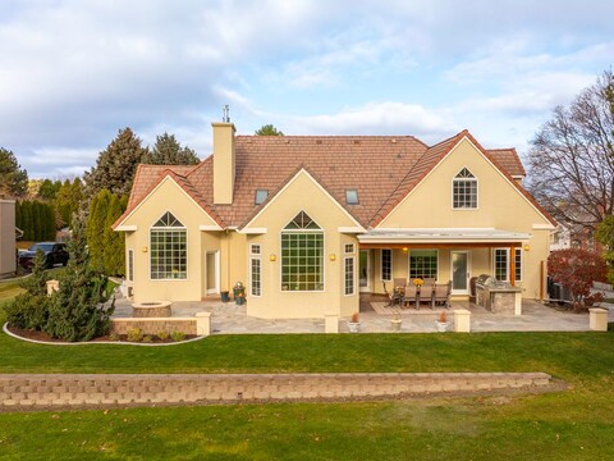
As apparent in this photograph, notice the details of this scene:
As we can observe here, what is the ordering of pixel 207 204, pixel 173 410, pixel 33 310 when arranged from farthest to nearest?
pixel 207 204, pixel 33 310, pixel 173 410

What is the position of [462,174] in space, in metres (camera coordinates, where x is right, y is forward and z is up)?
(7.58, 22.34, 2.71)

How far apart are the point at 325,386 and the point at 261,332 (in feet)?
15.9

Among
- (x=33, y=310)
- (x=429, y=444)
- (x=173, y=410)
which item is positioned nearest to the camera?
(x=429, y=444)

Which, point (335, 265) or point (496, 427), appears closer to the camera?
point (496, 427)

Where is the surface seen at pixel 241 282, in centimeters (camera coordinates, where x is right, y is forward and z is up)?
(-319, 2289, -252)

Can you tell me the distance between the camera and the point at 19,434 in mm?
10119

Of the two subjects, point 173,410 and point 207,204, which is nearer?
point 173,410

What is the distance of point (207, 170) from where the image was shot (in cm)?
2523

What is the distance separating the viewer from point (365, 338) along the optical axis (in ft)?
49.5

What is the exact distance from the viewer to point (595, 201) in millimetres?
31563

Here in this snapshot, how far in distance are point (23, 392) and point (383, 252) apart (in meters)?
15.4

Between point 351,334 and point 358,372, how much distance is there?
3147 mm

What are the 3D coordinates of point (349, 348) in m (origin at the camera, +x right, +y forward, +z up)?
(1.32, 14.19, -3.62)

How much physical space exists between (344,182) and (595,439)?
17.6 m

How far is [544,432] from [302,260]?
35.6 feet

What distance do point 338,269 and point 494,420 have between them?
9.26 metres

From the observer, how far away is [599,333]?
15699mm

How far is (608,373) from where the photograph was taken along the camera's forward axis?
492 inches

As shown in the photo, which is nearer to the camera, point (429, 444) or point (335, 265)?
point (429, 444)

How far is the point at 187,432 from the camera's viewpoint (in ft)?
32.6

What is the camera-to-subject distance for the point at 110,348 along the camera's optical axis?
14.4 metres

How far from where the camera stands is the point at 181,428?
10.1 m
